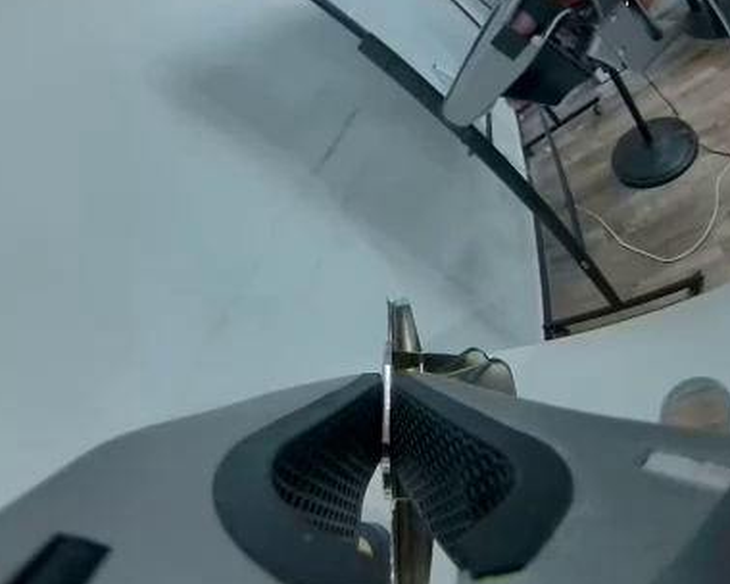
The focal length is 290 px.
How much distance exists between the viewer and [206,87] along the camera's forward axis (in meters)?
0.522

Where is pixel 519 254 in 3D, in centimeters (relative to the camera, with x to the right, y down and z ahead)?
(64.0, -13.6, 110.0)

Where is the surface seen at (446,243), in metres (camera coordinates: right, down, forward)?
(0.245, -0.143, 0.840)

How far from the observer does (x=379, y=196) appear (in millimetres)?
733

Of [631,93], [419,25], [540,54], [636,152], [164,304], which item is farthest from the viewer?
[631,93]

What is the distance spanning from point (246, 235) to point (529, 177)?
165.6 cm

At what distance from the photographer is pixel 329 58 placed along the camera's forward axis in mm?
778

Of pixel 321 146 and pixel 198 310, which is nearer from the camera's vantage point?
pixel 198 310

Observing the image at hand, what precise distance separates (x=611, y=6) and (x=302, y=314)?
22.72 inches

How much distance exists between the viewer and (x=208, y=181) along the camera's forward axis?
1.623ft

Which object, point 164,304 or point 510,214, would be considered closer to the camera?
point 164,304

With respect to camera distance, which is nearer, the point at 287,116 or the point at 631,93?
the point at 287,116

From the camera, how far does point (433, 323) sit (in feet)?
2.356

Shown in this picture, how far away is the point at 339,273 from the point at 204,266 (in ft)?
0.855

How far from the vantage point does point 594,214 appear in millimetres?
1081

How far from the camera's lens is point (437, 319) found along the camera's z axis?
0.730 metres

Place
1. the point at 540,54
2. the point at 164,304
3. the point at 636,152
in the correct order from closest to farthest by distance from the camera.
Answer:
the point at 540,54, the point at 164,304, the point at 636,152

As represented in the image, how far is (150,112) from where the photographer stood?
17.49 inches

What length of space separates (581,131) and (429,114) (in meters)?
1.093

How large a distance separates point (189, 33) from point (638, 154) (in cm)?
178.4

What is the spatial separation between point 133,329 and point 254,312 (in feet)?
0.632

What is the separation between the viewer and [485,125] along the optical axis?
52.4 cm

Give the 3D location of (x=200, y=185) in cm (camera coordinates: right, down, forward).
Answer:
(-31.4, -18.7, 48.6)
